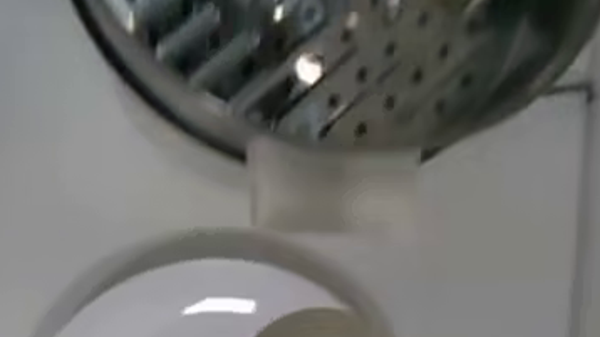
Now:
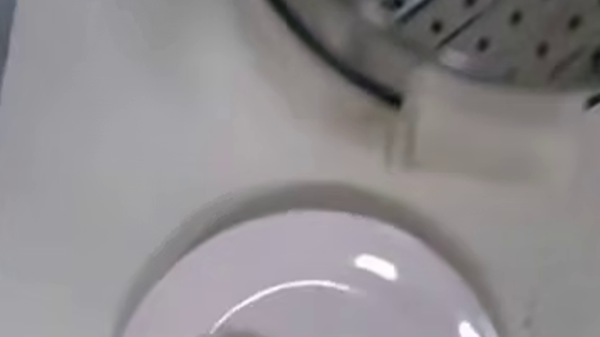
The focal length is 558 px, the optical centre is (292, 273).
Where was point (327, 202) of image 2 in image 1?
[219, 247]
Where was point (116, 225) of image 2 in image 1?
[4, 287]
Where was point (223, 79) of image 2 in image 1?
[105, 134]
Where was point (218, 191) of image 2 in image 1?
[108, 245]
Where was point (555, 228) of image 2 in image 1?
[440, 255]
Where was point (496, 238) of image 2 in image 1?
[386, 269]
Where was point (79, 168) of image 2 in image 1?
out of view
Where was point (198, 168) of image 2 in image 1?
[86, 224]
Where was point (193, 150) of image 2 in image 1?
[79, 206]
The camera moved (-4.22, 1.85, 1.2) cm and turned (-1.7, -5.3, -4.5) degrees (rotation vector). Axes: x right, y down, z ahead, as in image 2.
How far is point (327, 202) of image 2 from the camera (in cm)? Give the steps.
Same point in image 1: (219, 247)
Lens distortion: small
With the camera's turn undone = (219, 247) rotated by (1.7, 5.3, 4.5) degrees = (274, 227)
Shift in x = 274 - 327 = -53 px
Pixels from centre = 274 - 292 = -18 px
Depth = (focal length · move right - pixels from centre · move ahead) / shift = (558 · (-4.22) - (-18) · 1.2) / (-53) = (-2354.76 - (-21.6)) / (-53) = -2333.16 / (-53) = 44.0 cm
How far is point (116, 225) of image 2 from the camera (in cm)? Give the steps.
Same point in image 1: (4, 287)
Lens distortion: small
With the camera's turn undone = (4, 287) rotated by (1.7, 5.3, 4.5) degrees = (67, 250)
Shift in x = 67 - 116 = -49 px
Pixels from centre = 67 - 292 = -225 px
Depth = (focal length · move right - pixels from centre · move ahead) / shift = (558 · (-4.22) - (-225) · 1.2) / (-49) = (-2354.76 - (-270)) / (-49) = -2084.76 / (-49) = 42.5 cm
